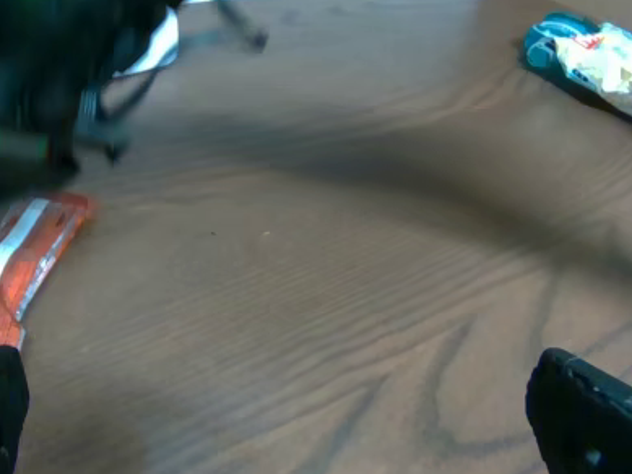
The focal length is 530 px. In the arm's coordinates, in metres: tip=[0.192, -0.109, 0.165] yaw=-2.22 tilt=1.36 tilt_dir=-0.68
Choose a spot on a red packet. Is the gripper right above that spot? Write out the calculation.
Red packet: pixel (44, 219)
Going straight down, the gripper lands: below the image
Gap right in the image ~ -0.131 m
Gap up in the image ~ 0.212 m
Image right, in the arm's axes = (cos(yaw), sin(yaw)) = (cos(-2.22), sin(-2.22)) = (-0.605, -0.797)
Image up, in the arm's axes = (-sin(yaw), cos(yaw)) = (0.797, -0.605)
Move = gap right * image right + gap up * image up = -0.131 * (-0.605, -0.797) + 0.212 * (0.797, -0.605) = (0.248, -0.024) m
New position = tip + move = (0.192, -0.109) + (0.248, -0.024) = (0.440, -0.133) m
Distance to move = sqrt(0.248**2 + (-0.024)**2) = 0.249 m
Lined up (within 0.02 m)? 0.249 >= 0.02, so no
